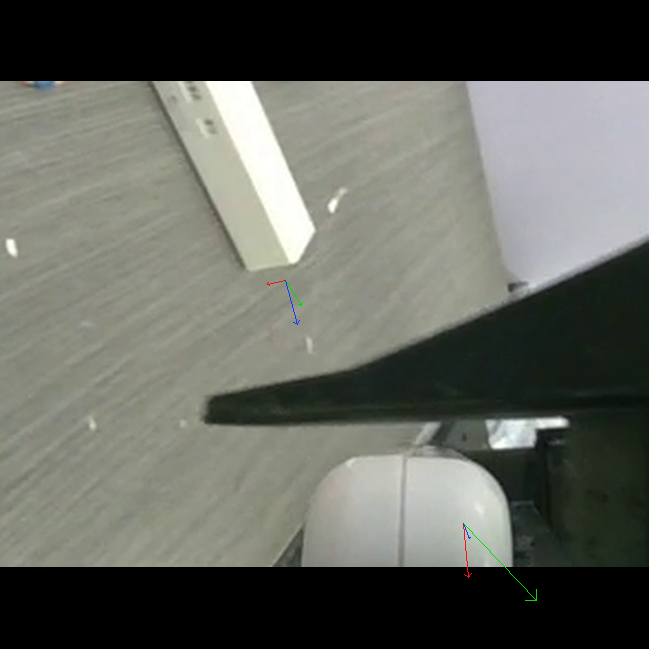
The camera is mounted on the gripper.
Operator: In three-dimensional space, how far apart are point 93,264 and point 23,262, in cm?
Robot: I'd say 3.2 centimeters.
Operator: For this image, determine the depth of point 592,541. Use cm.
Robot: Close to 18.4 centimeters.
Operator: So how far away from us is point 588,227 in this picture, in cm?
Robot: It's roughly 79.3 centimeters from the lens.
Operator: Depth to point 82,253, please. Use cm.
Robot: Depth: 33.4 centimeters.
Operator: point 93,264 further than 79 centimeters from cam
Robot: No
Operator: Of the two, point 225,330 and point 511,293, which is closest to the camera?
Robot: Point 225,330 sits closer.
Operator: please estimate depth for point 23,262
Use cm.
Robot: About 30.9 centimeters.
